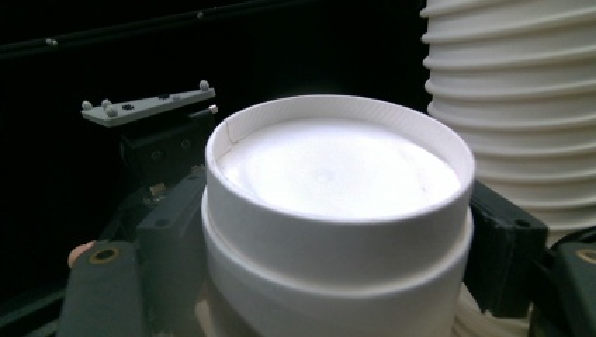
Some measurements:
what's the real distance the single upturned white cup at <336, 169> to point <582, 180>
4.5 inches

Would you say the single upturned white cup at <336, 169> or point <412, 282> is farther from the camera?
the single upturned white cup at <336, 169>

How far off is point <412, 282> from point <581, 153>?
4.5 inches

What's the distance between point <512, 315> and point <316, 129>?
2.9 inches

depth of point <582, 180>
5.0 inches

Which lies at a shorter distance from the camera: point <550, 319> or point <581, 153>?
point <550, 319>

